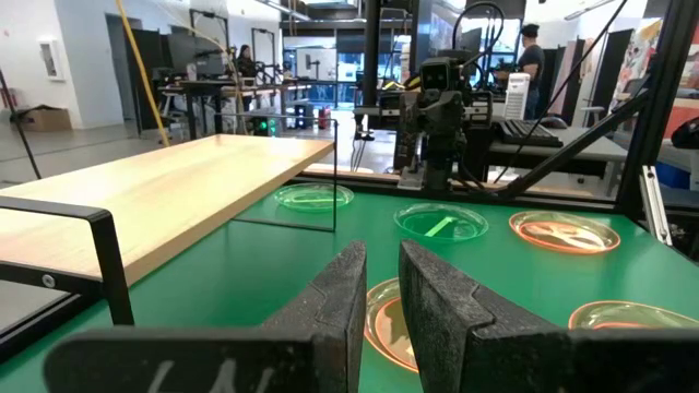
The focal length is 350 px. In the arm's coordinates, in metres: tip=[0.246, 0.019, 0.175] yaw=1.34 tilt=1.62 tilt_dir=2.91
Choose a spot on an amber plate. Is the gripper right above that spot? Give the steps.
Amber plate: at (605, 314)
Going straight down, the gripper lands: below the image
Error right in the image ≈ 0.271 m
Error up in the image ≈ 0.232 m
Image right, in the arm's axes = (cos(yaw), sin(yaw)) = (cos(1.34), sin(1.34)) = (0.229, 0.973)
Image up, in the arm's axes = (-sin(yaw), cos(yaw)) = (-0.973, 0.229)
Move = error right · image right + error up · image up = 0.271 · (0.229, 0.973) + 0.232 · (-0.973, 0.229) = (-0.164, 0.317) m
Goal = tip + move = (0.246, 0.019) + (-0.164, 0.317) = (0.082, 0.336) m
Distance to move = √((-0.164)² + 0.317²) = 0.357 m
Lined up (within 0.02 m)? 0.357 ≥ 0.02, so no
